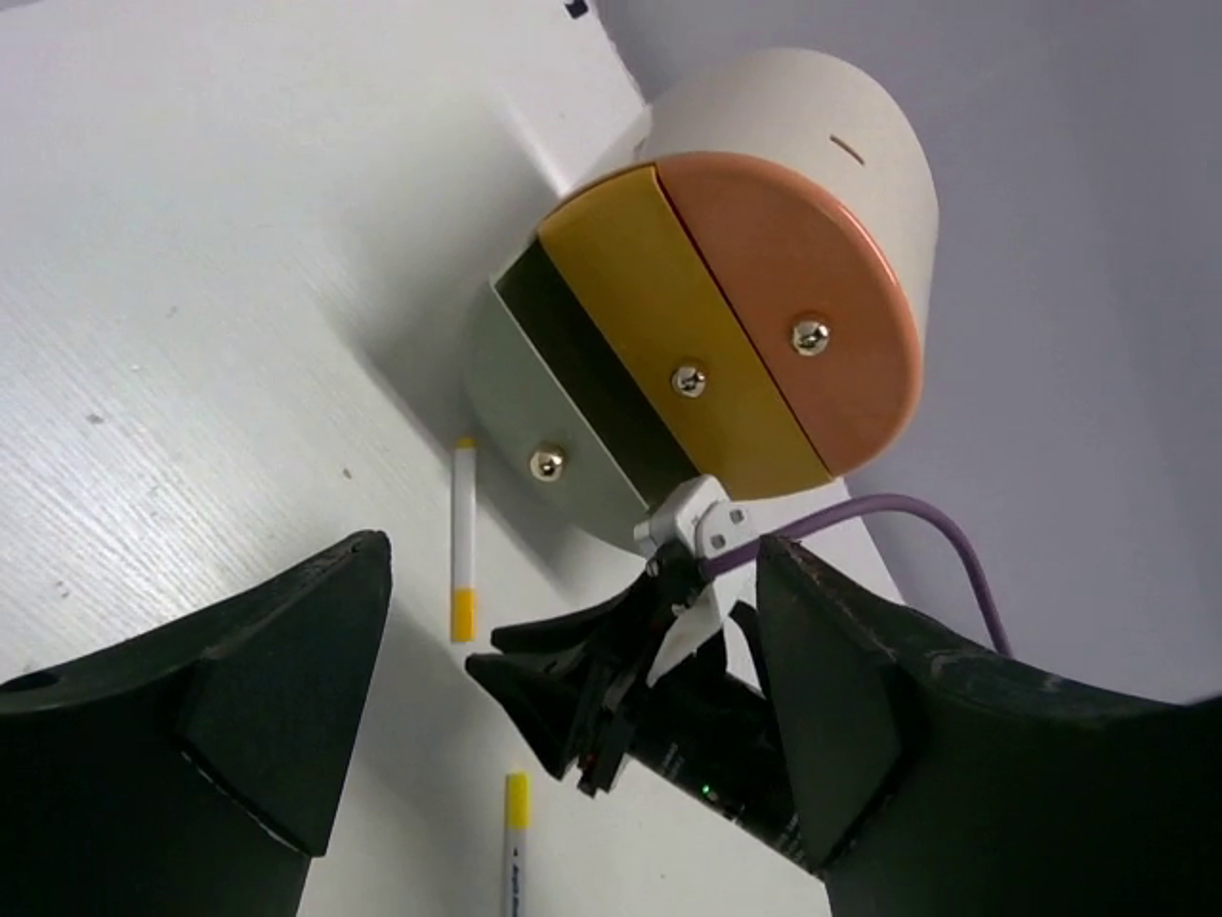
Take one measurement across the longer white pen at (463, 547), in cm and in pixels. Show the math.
True size ≈ 12.2 cm
Edges: (463, 440), (463, 642)
Size in pixels = 642 − 440 = 202 px
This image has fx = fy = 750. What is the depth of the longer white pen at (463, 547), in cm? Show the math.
Depth = focal length × true size ÷ size in pixels = 750 × 12.2 ÷ 202 = 45.3 cm
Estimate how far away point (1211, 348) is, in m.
0.660
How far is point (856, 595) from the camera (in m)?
0.107
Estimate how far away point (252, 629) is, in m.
0.093
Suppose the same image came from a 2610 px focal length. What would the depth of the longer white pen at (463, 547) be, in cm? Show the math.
Depth = focal length × true size ÷ size in pixels = 2610 × 12.2 ÷ 202 = 157.6 cm
